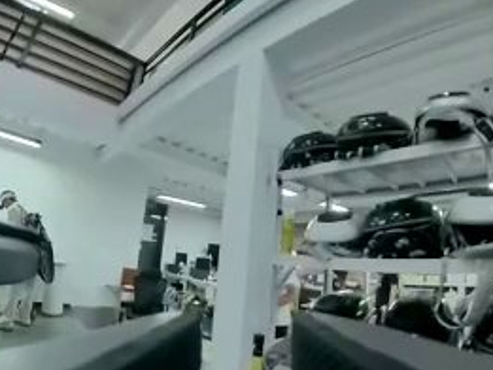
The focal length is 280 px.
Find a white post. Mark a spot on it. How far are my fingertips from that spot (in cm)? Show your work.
Where the fingertips would meet: pixel (229, 302), depth ~ 10.7 cm
White post: pixel (244, 308), depth ~ 125.9 cm
Forward = object depth - fingertip depth = 125.9 - 10.7 = 115.2 cm
Right of the fingertips ~ -0.5 cm
Down from the fingertips ~ 60.4 cm
Total distance = sqrt(forward**2 + right**2 + down**2) = sqrt(115.2**2 + (-0.5)**2 + 60.4**2) = 130.1 cm
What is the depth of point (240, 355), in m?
1.20
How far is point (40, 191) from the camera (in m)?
3.70
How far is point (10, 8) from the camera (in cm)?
269.3
